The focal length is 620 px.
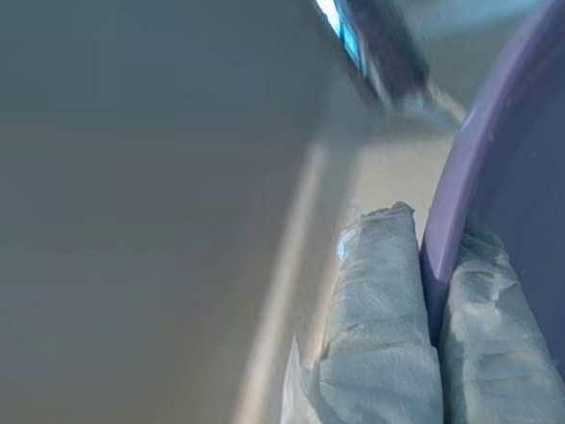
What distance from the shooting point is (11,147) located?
446 millimetres

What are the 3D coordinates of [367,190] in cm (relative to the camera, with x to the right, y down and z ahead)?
(7.7, -1.9, 54.9)

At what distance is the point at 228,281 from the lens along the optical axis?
0.526 metres

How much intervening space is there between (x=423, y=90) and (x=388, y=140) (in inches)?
2.08

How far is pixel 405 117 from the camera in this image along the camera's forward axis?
1.776 feet

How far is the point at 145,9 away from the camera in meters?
0.487

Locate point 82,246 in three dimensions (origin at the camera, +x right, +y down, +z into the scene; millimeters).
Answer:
(-142, 26, 469)

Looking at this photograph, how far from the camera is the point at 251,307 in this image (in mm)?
538

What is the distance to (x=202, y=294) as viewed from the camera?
0.516 m

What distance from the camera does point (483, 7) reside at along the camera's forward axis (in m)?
0.481

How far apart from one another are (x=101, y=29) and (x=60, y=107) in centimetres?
6.4

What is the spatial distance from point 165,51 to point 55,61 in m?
0.080

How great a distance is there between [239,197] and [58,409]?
212 millimetres

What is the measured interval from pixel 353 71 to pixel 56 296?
0.320 metres

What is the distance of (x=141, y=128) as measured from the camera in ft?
1.602

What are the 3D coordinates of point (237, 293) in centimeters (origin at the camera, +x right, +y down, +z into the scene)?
(-3.7, 7.0, 53.0)

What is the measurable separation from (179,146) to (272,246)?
116mm

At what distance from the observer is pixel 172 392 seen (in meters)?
0.504
